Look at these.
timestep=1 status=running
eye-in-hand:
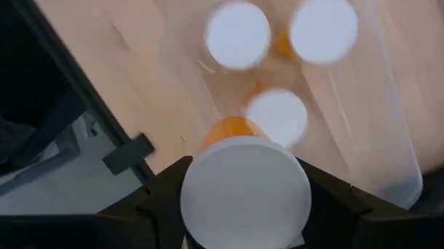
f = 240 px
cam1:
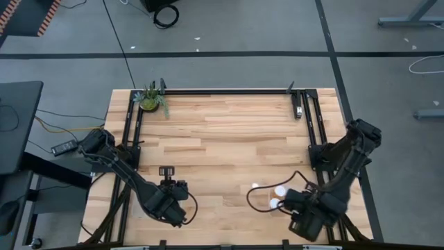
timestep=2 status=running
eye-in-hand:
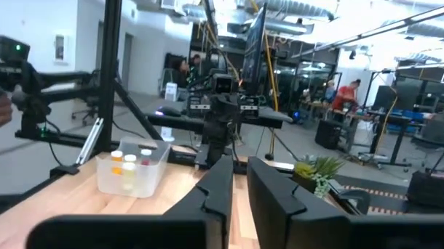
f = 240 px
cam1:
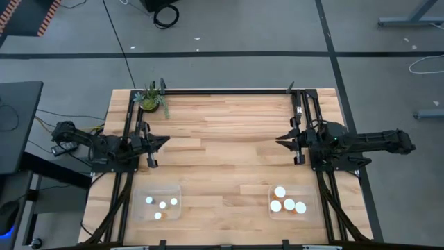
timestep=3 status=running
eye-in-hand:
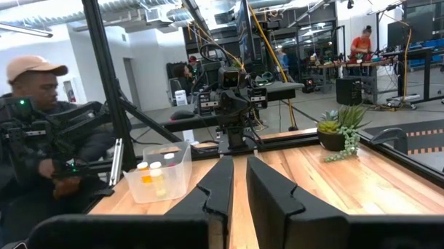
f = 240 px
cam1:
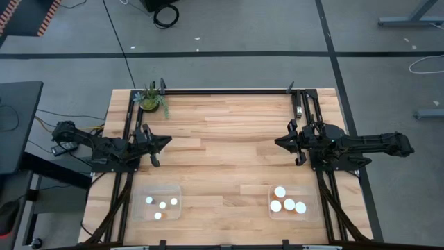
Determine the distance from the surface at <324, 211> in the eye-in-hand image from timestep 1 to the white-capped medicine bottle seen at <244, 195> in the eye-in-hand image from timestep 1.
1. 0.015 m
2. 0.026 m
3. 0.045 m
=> 2. 0.026 m
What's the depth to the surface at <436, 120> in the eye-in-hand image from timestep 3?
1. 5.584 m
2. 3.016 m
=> 2. 3.016 m
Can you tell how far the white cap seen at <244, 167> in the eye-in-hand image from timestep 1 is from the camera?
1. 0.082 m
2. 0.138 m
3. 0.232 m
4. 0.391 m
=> 1. 0.082 m
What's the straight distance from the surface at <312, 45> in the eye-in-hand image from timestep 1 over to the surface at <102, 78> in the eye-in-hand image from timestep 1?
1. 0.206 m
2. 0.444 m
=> 1. 0.206 m
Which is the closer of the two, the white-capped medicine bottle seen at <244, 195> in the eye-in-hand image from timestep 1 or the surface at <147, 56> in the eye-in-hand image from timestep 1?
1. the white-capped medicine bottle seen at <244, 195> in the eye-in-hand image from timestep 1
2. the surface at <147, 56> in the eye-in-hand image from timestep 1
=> 1. the white-capped medicine bottle seen at <244, 195> in the eye-in-hand image from timestep 1
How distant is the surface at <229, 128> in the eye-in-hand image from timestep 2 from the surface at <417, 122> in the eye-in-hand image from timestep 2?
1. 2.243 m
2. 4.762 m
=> 2. 4.762 m
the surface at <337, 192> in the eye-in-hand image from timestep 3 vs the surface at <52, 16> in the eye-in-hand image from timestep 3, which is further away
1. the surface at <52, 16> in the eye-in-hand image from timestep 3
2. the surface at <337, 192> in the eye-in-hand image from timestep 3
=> 1. the surface at <52, 16> in the eye-in-hand image from timestep 3
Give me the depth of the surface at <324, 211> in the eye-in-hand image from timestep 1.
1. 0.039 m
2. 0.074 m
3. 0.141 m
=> 2. 0.074 m
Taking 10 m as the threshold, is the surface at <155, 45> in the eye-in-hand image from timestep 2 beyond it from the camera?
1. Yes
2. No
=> 2. No
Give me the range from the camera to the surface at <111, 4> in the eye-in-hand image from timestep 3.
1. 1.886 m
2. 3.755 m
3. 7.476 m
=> 2. 3.755 m
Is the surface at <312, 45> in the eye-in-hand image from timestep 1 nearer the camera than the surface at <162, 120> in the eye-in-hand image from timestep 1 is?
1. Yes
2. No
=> 1. Yes
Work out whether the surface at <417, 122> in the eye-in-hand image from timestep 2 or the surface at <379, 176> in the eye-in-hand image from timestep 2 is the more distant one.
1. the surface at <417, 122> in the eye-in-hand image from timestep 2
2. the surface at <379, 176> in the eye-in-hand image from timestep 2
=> 1. the surface at <417, 122> in the eye-in-hand image from timestep 2
